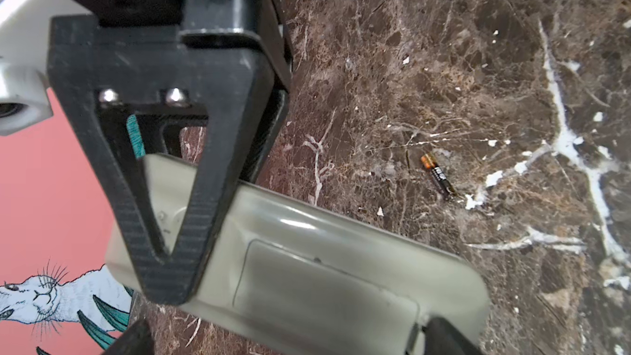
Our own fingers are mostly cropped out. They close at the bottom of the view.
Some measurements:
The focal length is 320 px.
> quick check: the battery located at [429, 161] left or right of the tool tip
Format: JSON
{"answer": "right"}
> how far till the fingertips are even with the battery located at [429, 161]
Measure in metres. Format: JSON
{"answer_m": 0.190}
